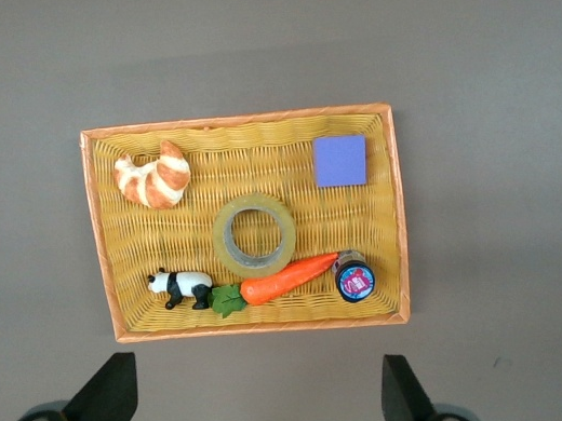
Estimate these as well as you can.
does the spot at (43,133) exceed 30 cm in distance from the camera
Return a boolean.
true

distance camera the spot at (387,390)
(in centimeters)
14.0 cm

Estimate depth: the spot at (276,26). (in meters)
0.569 m

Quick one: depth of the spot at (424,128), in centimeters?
57.4 cm

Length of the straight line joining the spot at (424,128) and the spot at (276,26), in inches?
9.6 in

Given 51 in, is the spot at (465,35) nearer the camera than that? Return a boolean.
true

